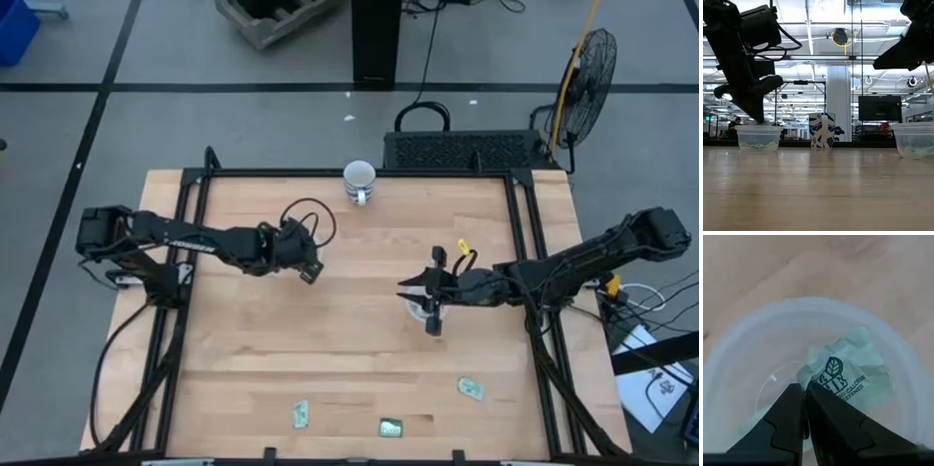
Query: Tell me how far into the scene the green-and-white sachet near (848, 377) sits, measured from the camera.
Result: 114 mm
Query: How much is the distance from the point at (871, 264) to the green-and-white sachet near (848, 377)?
Result: 117 mm
Query: Relative to the camera, is the point at (871, 264) farther off than the point at (819, 307)?
Result: Yes
Query: Depth ordering question: the point at (732, 296) in front of the point at (854, 415) relative to the camera?
Result: No
Query: Can you tell how far the point at (802, 351) is from the camera?
Result: 181 mm
Query: I'd like the distance from the camera to the point at (931, 323).
Result: 193 mm
Query: How far off is the point at (732, 296) from the point at (854, 415)?
Result: 146 mm
